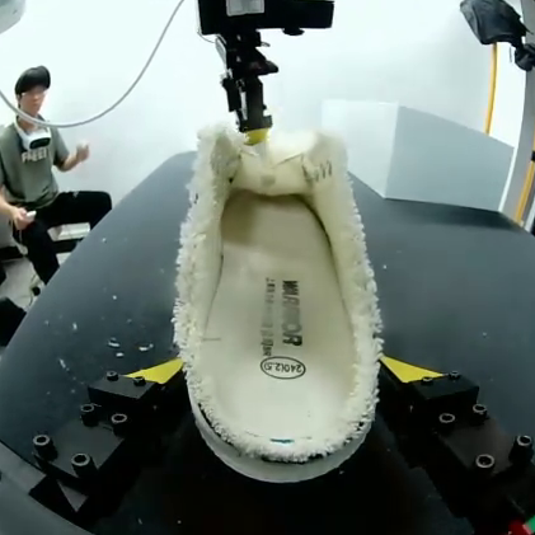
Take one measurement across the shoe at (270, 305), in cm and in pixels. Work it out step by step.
Real span ~ 7.0 cm
Endpoints: (177, 299), (379, 312)
Span in the image = sqrt((379 - 177)**2 + (312 - 299)**2) = 202 px
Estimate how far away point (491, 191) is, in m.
0.385
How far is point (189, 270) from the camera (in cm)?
8.9
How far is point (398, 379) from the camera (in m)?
0.082
